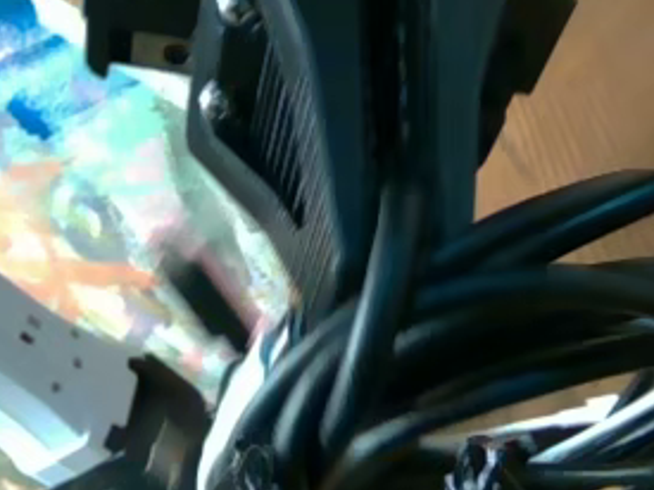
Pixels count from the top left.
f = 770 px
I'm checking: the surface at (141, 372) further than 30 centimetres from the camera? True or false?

true

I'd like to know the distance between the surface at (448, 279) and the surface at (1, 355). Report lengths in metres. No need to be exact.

0.31

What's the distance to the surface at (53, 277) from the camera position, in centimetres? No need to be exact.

108

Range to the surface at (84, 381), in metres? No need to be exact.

0.39

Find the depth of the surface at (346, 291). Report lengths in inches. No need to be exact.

4

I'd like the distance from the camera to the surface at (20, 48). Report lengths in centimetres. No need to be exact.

88

